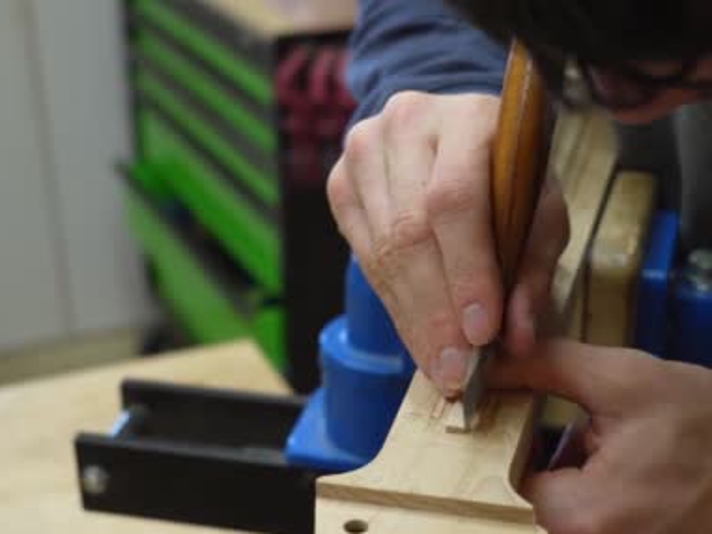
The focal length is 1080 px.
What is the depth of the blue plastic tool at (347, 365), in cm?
60.8
